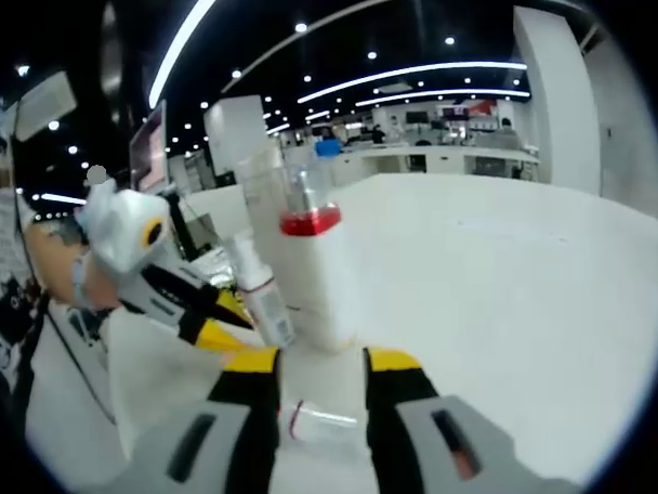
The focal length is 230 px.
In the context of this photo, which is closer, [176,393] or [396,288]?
[176,393]

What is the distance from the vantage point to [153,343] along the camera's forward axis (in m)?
0.225

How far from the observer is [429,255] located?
1.040 feet

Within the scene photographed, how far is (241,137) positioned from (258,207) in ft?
14.449

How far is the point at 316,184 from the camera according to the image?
0.475 ft

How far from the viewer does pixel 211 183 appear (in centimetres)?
423.2

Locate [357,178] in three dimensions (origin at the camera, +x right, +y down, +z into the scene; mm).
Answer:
(343, -817, 2596)

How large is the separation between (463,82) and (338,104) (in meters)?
3.088

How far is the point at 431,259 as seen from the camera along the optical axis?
305mm

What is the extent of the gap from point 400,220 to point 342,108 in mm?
5436

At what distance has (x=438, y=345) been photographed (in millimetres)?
176

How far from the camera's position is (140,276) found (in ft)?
0.502

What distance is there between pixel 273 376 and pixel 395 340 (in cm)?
14.8

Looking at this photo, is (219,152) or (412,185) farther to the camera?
(219,152)

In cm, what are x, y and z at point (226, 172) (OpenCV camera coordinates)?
(-196.4, -144.0, 389.9)

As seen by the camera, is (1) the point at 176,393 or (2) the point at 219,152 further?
(2) the point at 219,152

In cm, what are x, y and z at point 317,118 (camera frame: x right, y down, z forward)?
(-25.9, -312.9, 489.8)

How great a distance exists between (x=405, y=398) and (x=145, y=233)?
20.0 cm

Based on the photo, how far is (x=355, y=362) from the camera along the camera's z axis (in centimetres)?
18.2

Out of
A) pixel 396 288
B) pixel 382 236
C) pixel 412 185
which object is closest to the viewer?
pixel 396 288

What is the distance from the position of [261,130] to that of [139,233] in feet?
15.313

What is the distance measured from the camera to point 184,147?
4.133 metres

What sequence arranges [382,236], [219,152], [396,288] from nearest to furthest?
[396,288]
[382,236]
[219,152]
